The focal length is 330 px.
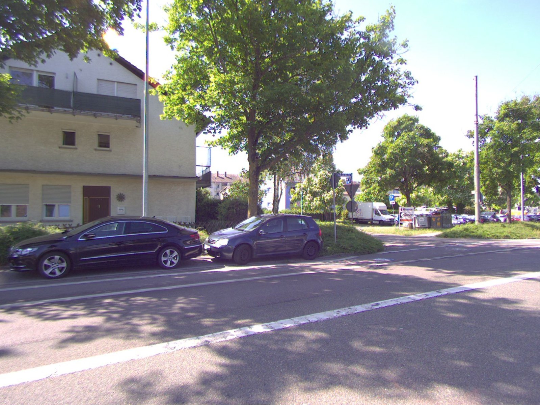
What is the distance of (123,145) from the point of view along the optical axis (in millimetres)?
17655

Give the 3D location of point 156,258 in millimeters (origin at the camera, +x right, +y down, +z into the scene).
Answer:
(-3098, 1470, 8971)

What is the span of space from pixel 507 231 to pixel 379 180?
39.2 ft

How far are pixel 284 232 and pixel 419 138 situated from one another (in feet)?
67.0

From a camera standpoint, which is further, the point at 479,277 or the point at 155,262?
the point at 155,262

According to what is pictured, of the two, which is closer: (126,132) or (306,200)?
(126,132)

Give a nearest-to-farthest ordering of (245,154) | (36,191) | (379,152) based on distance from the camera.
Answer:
(245,154) → (36,191) → (379,152)

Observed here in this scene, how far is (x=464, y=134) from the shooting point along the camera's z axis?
26609 millimetres

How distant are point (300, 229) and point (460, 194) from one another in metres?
59.9

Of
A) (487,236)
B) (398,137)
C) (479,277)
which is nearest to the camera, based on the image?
(479,277)

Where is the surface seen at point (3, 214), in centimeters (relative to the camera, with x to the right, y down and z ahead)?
(-1278, 54, 1566)

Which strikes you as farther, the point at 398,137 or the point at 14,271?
the point at 398,137

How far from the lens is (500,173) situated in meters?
24.2

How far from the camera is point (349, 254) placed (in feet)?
40.5

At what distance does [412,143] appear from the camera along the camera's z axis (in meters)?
28.4

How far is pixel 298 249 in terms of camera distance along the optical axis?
36.6 feet

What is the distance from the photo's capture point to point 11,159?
15.7 m

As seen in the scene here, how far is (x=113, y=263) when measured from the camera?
8.43 meters

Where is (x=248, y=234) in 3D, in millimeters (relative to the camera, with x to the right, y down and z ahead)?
(-678, 943, 10279)

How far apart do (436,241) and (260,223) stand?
10.8m

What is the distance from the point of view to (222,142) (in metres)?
16.4

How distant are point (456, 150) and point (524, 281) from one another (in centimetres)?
6317

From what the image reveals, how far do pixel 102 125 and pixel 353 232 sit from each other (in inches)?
542
